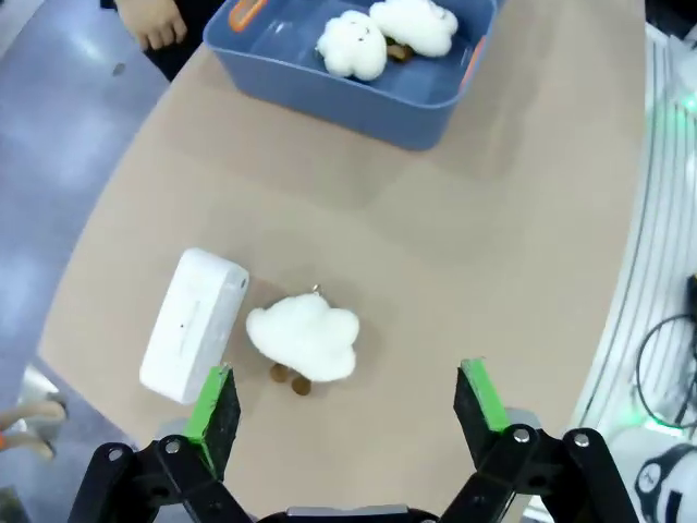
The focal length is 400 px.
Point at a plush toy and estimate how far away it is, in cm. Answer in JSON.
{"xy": [306, 337], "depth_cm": 33.3}
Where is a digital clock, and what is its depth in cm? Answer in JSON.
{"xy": [194, 323], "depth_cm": 30.9}
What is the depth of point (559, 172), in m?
0.391
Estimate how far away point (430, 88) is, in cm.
41.4
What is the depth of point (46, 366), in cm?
123.9
